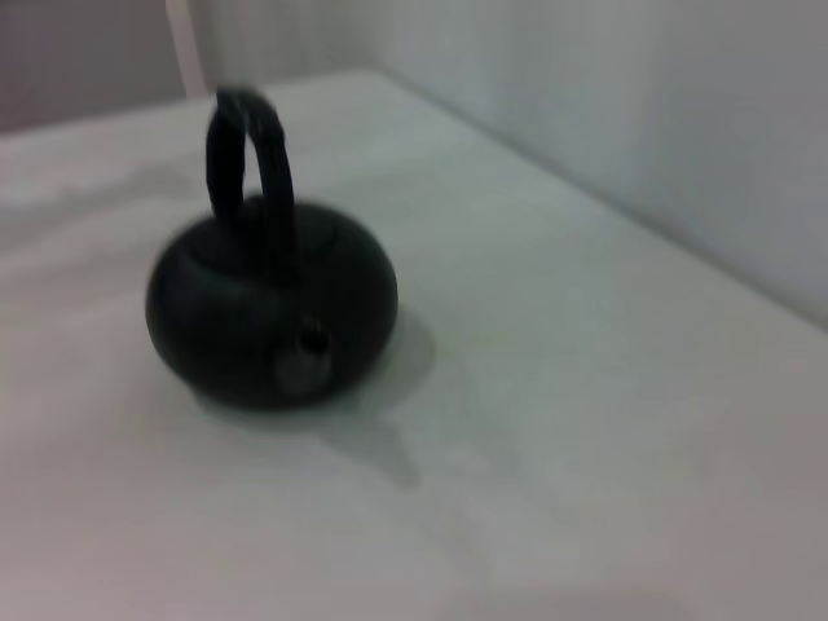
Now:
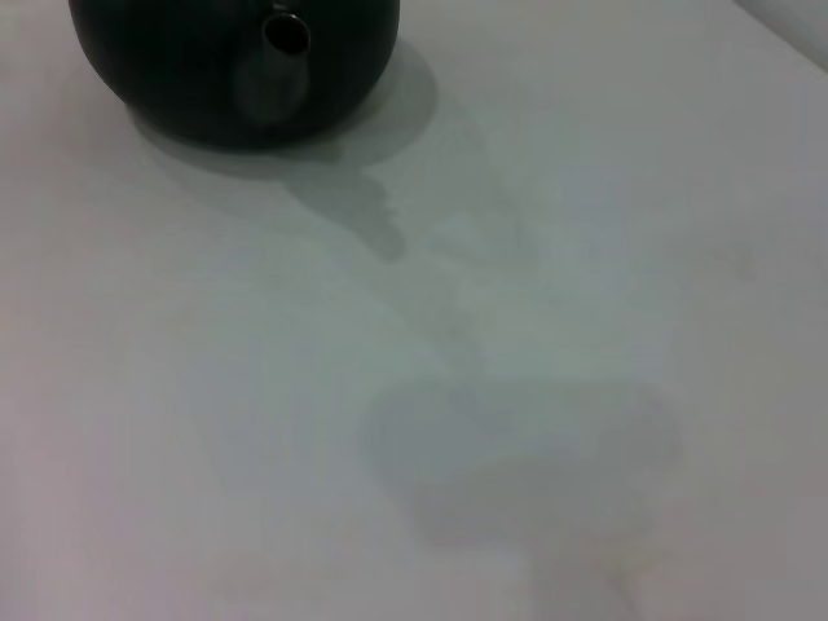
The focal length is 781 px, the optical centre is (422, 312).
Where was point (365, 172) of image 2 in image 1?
[381, 417]
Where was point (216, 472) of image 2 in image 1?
out of view
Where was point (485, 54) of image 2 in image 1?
[471, 307]
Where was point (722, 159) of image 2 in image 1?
[672, 377]
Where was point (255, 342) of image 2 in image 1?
[301, 575]
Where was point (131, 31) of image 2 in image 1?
[196, 337]
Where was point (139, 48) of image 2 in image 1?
[202, 349]
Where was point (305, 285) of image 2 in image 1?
[339, 520]
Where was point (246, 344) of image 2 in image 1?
[294, 578]
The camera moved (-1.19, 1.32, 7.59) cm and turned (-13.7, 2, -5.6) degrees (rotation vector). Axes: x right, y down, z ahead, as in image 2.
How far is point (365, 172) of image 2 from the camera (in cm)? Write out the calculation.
Same point in image 1: (381, 417)
Lens distortion: small
Without the rotation = (381, 417) rotated by (13.7, -2, 5.6) degrees = (353, 224)
Shift in y = 224 - 172 = 52 px
Pixels from centre = 224 - 312 = -88 px
Depth = (focal length * move down - pixels from centre * move ahead) / shift = (781 * 1.32 - (-88) * 7.59) / 52 = (1030.92 - (-667.92)) / 52 = 1698.84 / 52 = 32.7 cm
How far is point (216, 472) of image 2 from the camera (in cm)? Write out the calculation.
Same point in image 1: out of view, so can't triangulate
Estimated depth ~ 23.7 cm
